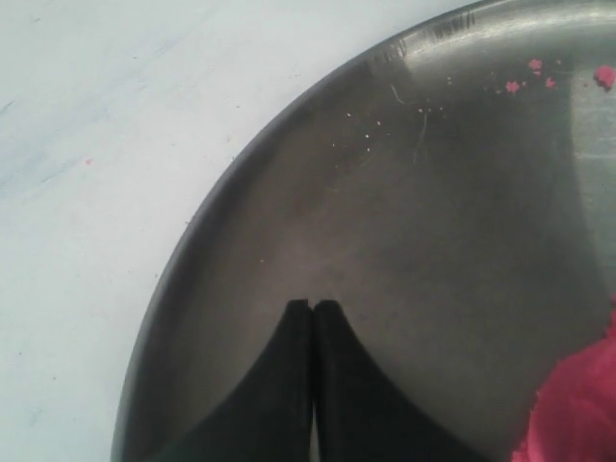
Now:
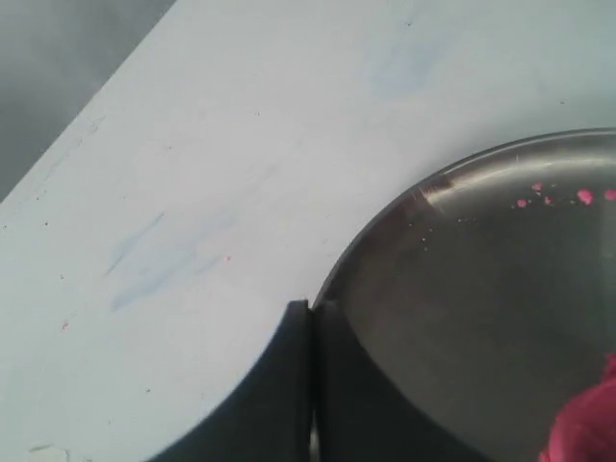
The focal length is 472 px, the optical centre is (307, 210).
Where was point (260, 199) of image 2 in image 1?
[145, 85]
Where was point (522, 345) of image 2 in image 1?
[502, 287]
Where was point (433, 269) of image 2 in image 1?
[377, 178]
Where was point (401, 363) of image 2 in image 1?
hidden
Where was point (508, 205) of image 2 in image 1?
[494, 89]
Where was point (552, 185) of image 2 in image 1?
[558, 61]
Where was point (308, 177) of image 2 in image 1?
[215, 57]
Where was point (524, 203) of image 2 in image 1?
[515, 86]
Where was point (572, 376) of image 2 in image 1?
[578, 336]
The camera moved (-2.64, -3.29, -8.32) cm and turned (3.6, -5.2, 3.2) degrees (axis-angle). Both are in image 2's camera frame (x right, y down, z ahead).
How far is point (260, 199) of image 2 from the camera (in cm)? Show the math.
Same point in image 1: (145, 85)
Lens distortion: small
Corrected for the turn = (145, 85) rotated by (-3.6, 5.2, -3.2) degrees = (188, 127)
Disparity in x = 188 - 260 = -72 px
Pixels from centre = 188 - 307 = -119 px
Depth = (focal length · move right - pixels from centre · move ahead) / disparity = (472 · (-2.64) - (-119) · (-8.32)) / (-72) = (-1246.08 - 990.08) / (-72) = -2236.16 / (-72) = 31.1 cm
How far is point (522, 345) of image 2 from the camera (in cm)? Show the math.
Same point in image 1: (502, 287)
Lens distortion: small
Corrected for the turn = (502, 287) rotated by (-3.6, 5.2, -3.2) degrees = (562, 309)
Disparity in x = 562 - 522 = 40 px
Pixels from centre = 562 - 307 = 255 px
Depth = (focal length · move right - pixels from centre · move ahead) / disparity = (472 · (-2.64) - 255 · (-8.32)) / 40 = (-1246.08 - (-2121.6)) / 40 = 875.52 / 40 = 21.9 cm
